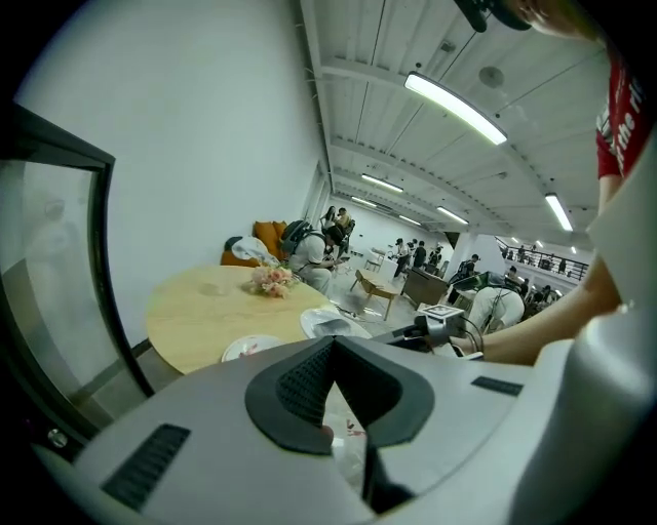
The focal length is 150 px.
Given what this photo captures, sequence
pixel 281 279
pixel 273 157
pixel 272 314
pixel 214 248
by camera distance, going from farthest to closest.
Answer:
pixel 273 157, pixel 214 248, pixel 281 279, pixel 272 314

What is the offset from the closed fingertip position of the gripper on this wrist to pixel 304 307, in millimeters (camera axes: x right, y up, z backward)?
(-91, -105, -400)

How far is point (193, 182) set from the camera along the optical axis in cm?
67.1

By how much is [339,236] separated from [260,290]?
49.43 inches

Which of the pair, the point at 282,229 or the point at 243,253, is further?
the point at 282,229

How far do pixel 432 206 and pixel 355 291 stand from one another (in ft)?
11.891

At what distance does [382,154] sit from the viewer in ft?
8.865

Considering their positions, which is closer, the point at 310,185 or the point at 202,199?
the point at 202,199

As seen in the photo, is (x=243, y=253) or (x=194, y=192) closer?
(x=194, y=192)

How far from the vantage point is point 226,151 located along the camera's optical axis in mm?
800

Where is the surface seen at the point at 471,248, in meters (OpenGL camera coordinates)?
(4.172, 0.348, -3.581)

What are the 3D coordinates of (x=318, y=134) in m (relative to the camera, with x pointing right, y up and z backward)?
(-0.184, 2.302, -2.371)

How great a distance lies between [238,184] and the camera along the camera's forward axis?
1082mm

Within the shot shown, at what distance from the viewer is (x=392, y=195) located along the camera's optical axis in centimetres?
416.3

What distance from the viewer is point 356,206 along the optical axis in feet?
14.284

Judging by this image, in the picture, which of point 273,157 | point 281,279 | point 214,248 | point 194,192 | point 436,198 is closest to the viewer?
point 281,279

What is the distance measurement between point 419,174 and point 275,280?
11.677 ft

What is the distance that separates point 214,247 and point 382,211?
428.6 centimetres

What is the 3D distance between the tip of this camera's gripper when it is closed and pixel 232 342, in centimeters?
28.9

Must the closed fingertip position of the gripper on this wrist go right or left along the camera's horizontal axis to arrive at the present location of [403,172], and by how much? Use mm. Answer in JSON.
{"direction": "right", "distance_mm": 1703}

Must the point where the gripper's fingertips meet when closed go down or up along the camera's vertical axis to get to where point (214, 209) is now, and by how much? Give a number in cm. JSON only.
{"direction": "up", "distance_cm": 41.9}

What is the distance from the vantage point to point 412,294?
2997 millimetres

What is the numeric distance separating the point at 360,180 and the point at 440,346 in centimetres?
462.7

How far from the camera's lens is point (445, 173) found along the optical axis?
2443 millimetres

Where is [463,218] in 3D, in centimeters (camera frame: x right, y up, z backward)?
(377.5, 117.1, -346.8)

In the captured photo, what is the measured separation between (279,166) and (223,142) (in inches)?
37.36

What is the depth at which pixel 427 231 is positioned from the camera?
4.219 meters
